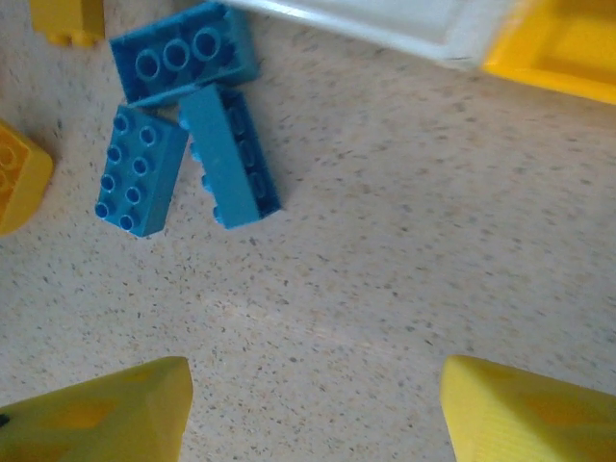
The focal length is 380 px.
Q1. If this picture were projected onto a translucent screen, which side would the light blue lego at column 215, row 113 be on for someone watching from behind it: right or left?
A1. right

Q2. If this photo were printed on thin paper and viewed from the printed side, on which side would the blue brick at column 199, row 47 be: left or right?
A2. left

